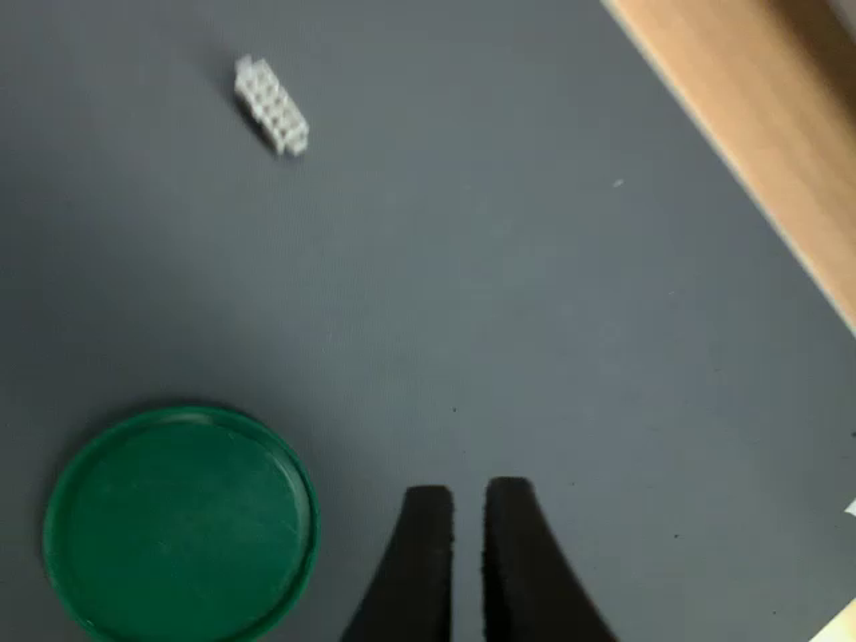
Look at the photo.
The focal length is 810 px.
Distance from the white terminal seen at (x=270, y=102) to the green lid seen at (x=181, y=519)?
Around 14.0 centimeters.
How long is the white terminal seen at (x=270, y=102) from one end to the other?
Around 3.5 centimeters.
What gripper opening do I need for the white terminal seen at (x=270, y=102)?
Around 1.4 centimeters.
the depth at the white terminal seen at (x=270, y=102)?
Around 26.5 centimeters.
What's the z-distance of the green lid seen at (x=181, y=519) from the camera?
Around 26.9 centimeters.
